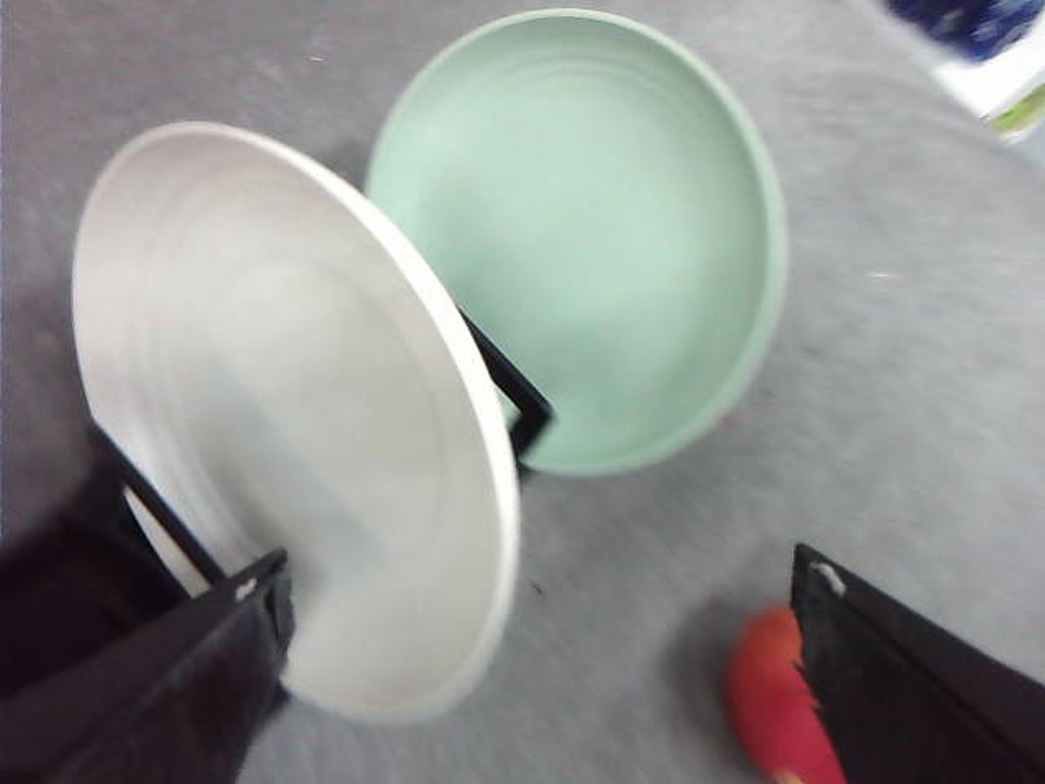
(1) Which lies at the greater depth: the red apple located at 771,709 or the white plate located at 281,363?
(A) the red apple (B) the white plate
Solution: A
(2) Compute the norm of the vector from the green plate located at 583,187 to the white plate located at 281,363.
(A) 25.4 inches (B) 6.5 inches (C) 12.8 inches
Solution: B
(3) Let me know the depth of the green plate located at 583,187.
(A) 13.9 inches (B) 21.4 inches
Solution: A
